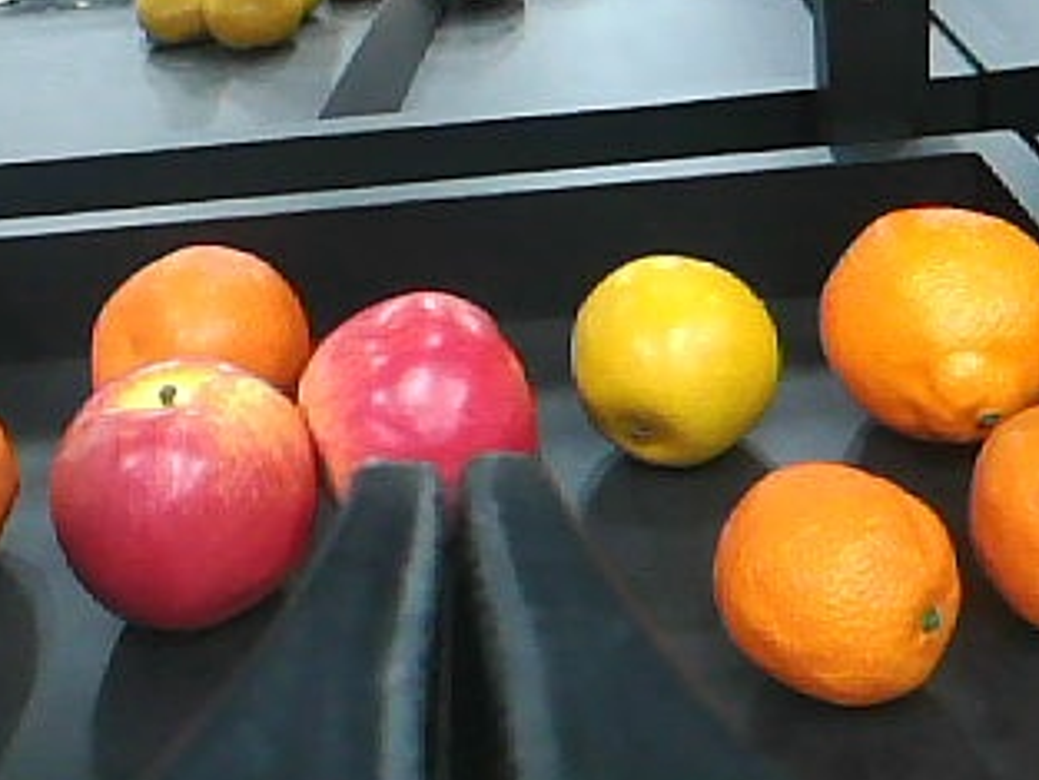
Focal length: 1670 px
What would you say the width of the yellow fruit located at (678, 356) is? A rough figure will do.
Maybe 81 mm.
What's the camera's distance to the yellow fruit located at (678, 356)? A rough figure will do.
I'd say 644 mm.
